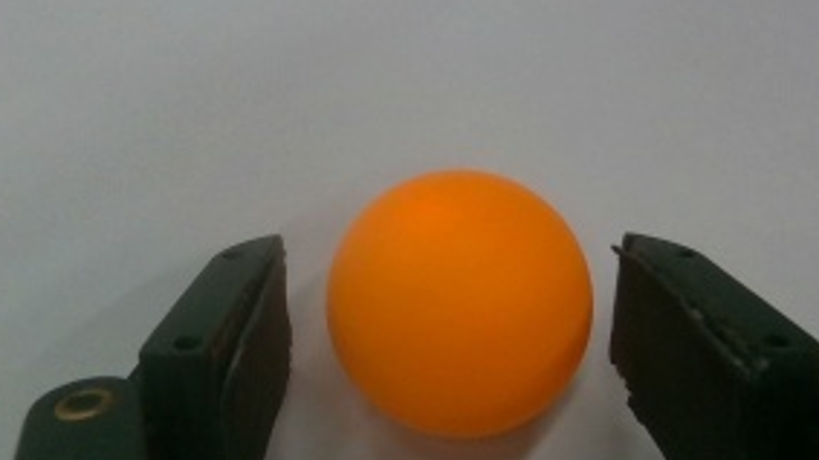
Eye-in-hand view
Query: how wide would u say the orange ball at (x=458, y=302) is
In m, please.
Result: 0.036 meters.
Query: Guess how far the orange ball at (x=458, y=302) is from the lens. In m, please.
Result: 0.079 meters.
